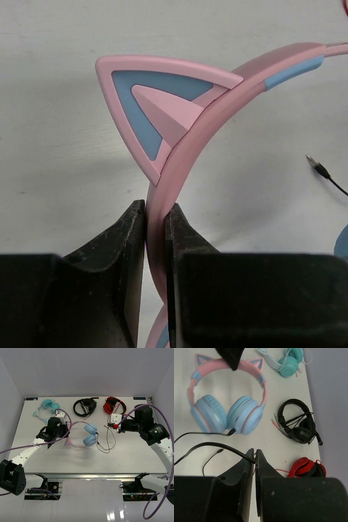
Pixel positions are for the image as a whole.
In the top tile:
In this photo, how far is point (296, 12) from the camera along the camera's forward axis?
32.8 centimetres

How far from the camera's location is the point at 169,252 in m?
0.09

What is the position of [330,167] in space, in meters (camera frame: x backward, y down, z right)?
(-0.334, -0.008, 0.182)

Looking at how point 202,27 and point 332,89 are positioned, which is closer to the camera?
point 202,27

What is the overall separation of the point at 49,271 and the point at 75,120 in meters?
0.25

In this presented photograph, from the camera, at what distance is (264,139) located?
313mm

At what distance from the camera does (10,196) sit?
247 millimetres

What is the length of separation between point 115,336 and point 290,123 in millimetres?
305

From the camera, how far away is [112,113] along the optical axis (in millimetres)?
114

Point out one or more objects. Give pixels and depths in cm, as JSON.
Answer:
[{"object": "pink cat-ear headband", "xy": [187, 138], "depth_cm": 11.4}]

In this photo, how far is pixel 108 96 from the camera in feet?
0.37

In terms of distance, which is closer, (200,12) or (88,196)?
(88,196)

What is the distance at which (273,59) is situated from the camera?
0.375 ft

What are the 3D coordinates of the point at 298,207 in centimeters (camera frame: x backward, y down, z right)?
(-32.1, 3.8, 14.0)

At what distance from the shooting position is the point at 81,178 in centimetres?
26.3

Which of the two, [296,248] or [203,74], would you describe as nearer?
[203,74]

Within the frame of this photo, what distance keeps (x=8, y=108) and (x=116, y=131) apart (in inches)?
3.82

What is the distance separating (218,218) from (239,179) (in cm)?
4.7
